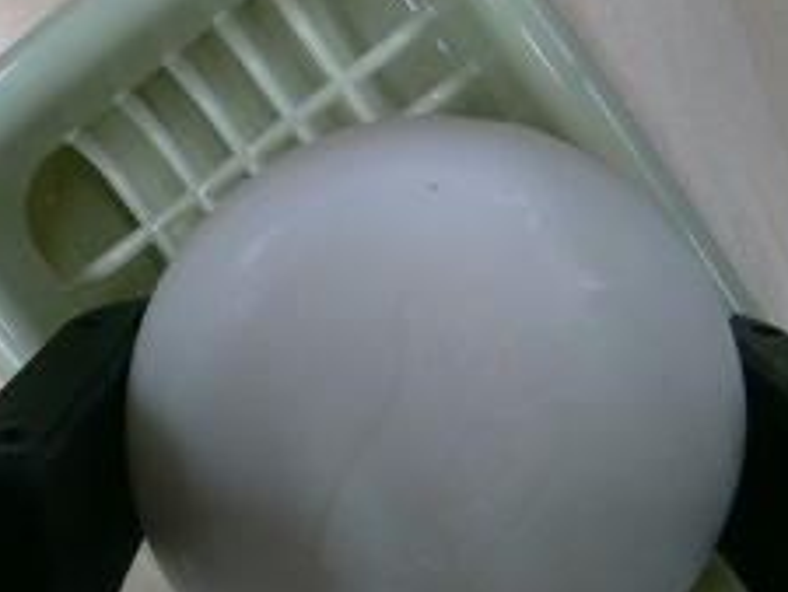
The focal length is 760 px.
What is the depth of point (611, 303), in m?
0.068
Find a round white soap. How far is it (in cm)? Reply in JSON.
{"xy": [436, 387], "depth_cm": 6.8}
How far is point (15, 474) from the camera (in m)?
0.064
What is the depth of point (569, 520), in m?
0.069
